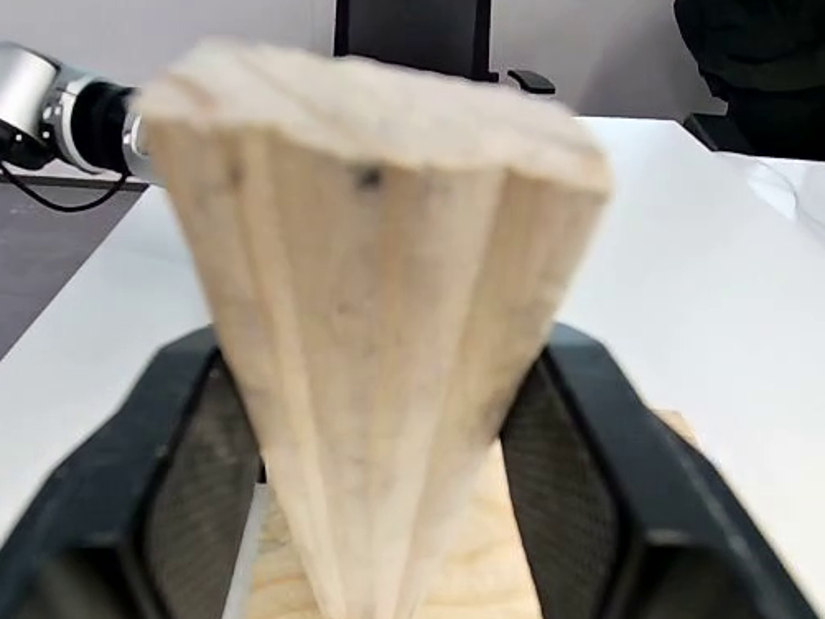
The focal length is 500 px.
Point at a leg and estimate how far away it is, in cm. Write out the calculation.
Location: (369, 335)
Opposite edges: (226, 360), (594, 225)
Size in the image = √((594 - 226)² + (360 - 225)²) = 392 px
Physical size ≈ 5.2 cm
Distance = focal length × physical size / size in the image = 500 × 5.2 / 392 = 6.6 cm
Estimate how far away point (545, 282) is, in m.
0.06
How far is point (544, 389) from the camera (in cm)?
6.7
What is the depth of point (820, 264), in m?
0.47
